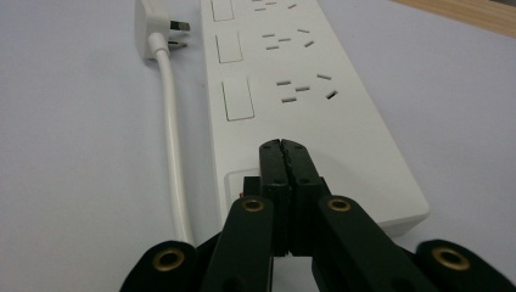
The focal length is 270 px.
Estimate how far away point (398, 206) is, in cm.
10.7
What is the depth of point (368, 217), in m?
0.06
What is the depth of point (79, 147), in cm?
15.6
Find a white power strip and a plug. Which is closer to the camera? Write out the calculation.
White power strip: at (287, 93), depth ≈ 14.1 cm
Plug: at (152, 23), depth ≈ 17.2 cm
Comparison: 14.1 < 17.2
Closer: white power strip
